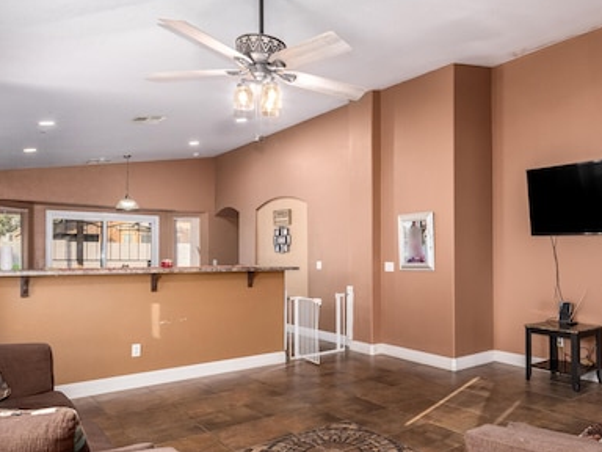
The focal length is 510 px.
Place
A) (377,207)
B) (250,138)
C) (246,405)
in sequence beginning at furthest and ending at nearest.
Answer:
(250,138)
(377,207)
(246,405)

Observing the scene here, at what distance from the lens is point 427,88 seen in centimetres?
558

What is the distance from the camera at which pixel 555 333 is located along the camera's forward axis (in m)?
4.20

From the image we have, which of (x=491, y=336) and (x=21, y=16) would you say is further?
(x=491, y=336)

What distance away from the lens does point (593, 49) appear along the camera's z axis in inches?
176

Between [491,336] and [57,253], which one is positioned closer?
[491,336]

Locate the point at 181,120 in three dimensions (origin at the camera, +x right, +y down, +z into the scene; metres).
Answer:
(-1.55, -1.39, 7.22)

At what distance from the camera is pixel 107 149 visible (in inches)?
346

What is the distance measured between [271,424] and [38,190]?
771 centimetres

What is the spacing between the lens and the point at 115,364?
16.0 feet

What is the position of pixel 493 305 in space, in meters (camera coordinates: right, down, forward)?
(2.12, 0.87, 5.38)

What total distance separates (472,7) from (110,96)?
3866 millimetres

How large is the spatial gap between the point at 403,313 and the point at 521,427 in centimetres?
453

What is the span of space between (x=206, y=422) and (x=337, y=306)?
9.08 feet

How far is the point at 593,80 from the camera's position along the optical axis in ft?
14.7

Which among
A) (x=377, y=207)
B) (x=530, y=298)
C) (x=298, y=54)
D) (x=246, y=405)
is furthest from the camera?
(x=377, y=207)

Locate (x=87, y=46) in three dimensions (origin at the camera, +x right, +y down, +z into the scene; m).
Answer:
(-1.67, -1.42, 4.47)

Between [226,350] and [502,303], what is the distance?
9.75 ft

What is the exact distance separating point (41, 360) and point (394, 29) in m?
3.51

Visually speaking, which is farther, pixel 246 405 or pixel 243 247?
pixel 243 247

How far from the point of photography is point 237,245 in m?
10.9

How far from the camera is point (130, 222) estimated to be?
10721 millimetres

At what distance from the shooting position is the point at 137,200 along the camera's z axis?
407 inches
